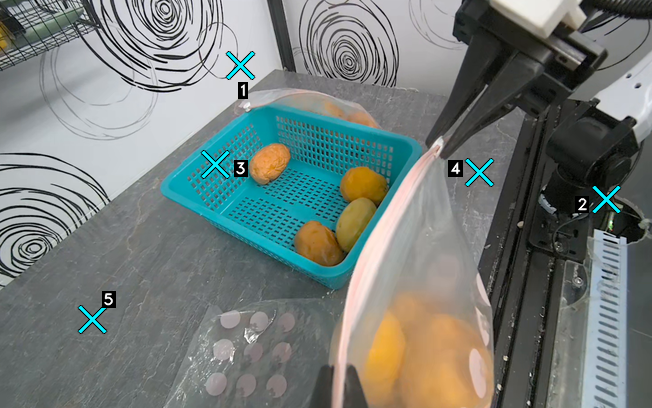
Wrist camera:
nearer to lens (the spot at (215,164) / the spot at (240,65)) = The spot at (215,164)
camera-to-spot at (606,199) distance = 18.1in
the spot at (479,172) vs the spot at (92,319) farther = The spot at (479,172)
